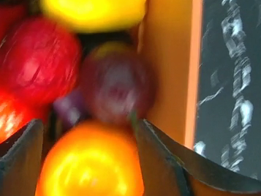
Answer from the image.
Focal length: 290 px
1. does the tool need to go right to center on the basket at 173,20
yes
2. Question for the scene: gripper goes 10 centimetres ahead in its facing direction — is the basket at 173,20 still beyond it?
no
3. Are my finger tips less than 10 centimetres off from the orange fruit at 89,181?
yes
